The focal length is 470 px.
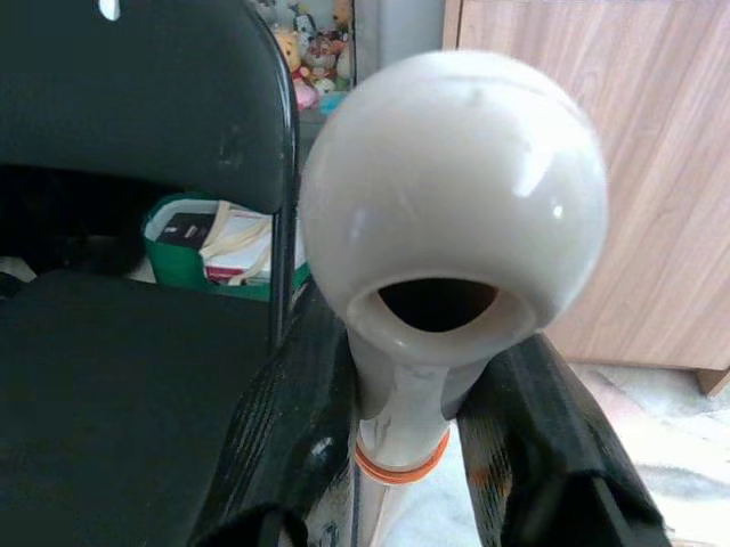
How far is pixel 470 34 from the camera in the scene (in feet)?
1.581

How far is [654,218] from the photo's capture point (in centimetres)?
62.3

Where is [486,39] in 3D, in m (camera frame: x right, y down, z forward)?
(0.123, -0.248, 0.484)

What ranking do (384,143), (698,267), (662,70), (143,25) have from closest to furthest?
1. (384,143)
2. (143,25)
3. (662,70)
4. (698,267)

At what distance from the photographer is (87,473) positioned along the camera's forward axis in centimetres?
40.2

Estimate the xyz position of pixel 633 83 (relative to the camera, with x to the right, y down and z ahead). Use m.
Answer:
(0.288, -0.209, 0.501)

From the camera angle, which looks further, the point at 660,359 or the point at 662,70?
the point at 660,359

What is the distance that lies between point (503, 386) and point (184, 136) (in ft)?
1.243

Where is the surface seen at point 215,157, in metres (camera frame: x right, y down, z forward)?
(-0.126, -0.096, 0.379)

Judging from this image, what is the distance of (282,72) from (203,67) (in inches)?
2.45

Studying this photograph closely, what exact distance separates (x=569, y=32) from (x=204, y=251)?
2.141ft

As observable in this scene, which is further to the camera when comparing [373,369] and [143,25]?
[143,25]

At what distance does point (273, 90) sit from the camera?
35.0cm

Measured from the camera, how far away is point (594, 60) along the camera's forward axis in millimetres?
489

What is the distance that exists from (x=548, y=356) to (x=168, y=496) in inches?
16.07

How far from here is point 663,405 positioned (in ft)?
2.864

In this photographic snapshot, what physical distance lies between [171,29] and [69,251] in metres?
0.799

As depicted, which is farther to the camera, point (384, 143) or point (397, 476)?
point (397, 476)

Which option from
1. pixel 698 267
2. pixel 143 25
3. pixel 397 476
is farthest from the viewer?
pixel 698 267

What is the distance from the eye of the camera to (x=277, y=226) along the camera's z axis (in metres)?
0.384

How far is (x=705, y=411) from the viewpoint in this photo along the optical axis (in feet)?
2.821

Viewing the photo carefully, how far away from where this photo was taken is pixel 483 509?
0.241ft

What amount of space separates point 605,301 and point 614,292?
2.3cm
